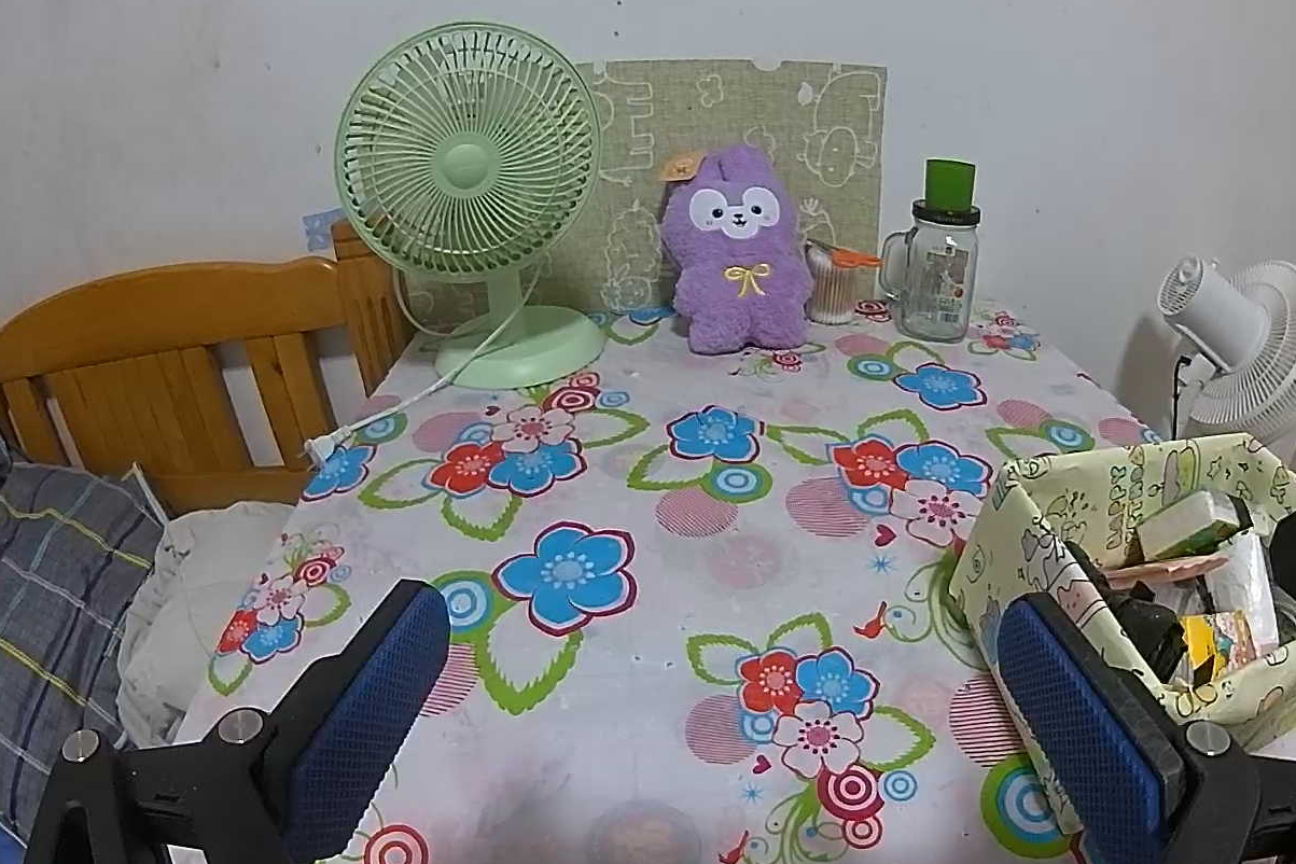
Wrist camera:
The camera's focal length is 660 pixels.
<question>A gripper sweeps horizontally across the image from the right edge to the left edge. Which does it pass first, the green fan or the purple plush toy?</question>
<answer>the purple plush toy</answer>
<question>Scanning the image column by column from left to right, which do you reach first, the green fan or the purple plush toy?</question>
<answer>the green fan</answer>
